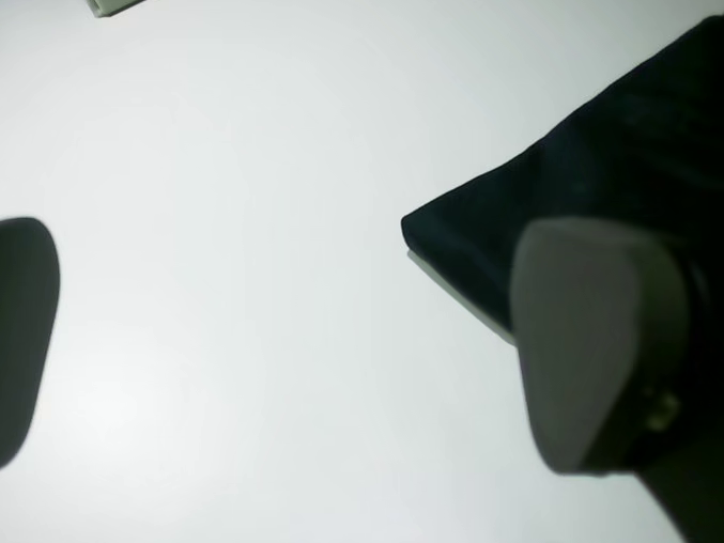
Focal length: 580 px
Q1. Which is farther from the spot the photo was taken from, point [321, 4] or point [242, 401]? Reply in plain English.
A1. Of the pair point [321, 4] and point [242, 401], the one farther out is point [321, 4].

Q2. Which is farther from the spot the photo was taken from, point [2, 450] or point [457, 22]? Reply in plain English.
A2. Of the pair point [2, 450] and point [457, 22], the one farther out is point [457, 22].

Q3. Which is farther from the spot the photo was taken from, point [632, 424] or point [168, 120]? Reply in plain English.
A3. Of the pair point [632, 424] and point [168, 120], the one farther out is point [168, 120].

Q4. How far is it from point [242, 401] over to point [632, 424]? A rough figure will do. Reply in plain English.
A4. Between point [242, 401] and point [632, 424], the distance is 22 cm.

